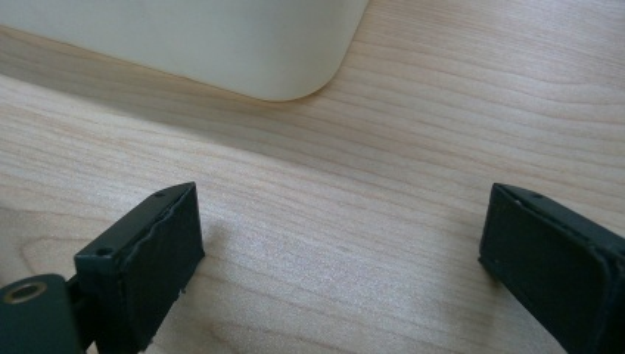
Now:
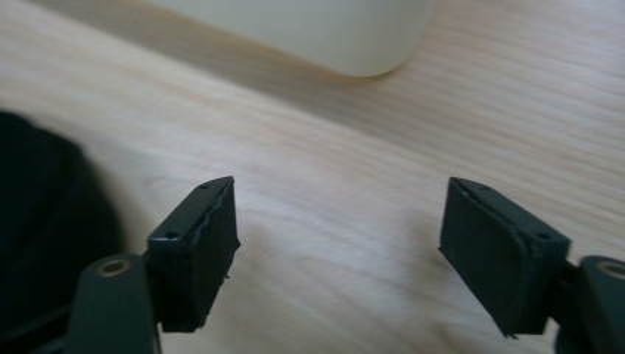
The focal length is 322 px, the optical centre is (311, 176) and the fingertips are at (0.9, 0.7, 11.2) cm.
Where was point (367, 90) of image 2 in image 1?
[292, 115]
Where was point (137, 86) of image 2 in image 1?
[21, 130]
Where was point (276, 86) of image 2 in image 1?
[188, 118]
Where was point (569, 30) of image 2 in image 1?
[498, 39]
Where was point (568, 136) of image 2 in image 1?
[513, 148]
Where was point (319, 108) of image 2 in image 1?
[237, 139]
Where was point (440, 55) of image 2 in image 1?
[369, 71]
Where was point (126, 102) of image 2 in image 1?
[3, 150]
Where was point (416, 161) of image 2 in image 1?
[350, 190]
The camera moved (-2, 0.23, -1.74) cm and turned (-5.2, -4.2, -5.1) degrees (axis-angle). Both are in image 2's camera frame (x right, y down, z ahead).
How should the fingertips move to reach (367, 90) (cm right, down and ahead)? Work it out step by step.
Match in image 1: (292, 115)
Lens distortion: small
With the camera's turn undone = (292, 115) rotated by (5.2, 4.2, 5.1) degrees = (322, 84)
Parallax in x = 322 - 367 = -45 px
Pixels from centre = 322 - 311 = 11 px
Depth = (focal length * move right - pixels from centre * move ahead) / parallax = (322 * (-2) - 11 * (-1.74)) / (-45) = (-644 - (-19.14)) / (-45) = -624.86 / (-45) = 13.9 cm
Right of the camera = (x - centre x) * depth / focal length = (367 - 311) * 13.9 / 322 = 2.4 cm
Down from the camera = (y - centre y) * depth / focal length = (90 - 176) * 13.9 / 322 = -3.7 cm
Offset = (right, down, depth) - fingertips = (2.4, -3.7, 13.9) - (0.9, 0.7, 11.2) = (1.5, -4.4, 2.7) cm
If I closed now, would that point be between the fingertips? no
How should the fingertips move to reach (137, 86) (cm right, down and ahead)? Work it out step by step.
Match in image 1: (21, 130)
Lens distortion: small
With the camera's turn undone = (21, 130) rotated by (5.2, 4.2, 5.1) degrees = (62, 80)
Parallax in x = 62 - 137 = -75 px
Pixels from centre = 62 - 311 = -249 px
Depth = (focal length * move right - pixels from centre * move ahead) / parallax = (322 * (-2) - (-249) * (-1.74)) / (-75) = (-644 - 433.26) / (-75) = -1077.26 / (-75) = 14.4 cm
Right of the camera = (x - centre x) * depth / focal length = (137 - 311) * 14.4 / 322 = -7.8 cm
Down from the camera = (y - centre y) * depth / focal length = (86 - 176) * 14.4 / 322 = -4.0 cm
Offset = (right, down, depth) - fingertips = (-7.8, -4.0, 14.4) - (0.9, 0.7, 11.2) = (-8.7, -4.7, 3.2) cm
If I closed now, would that point be between the fingertips? no
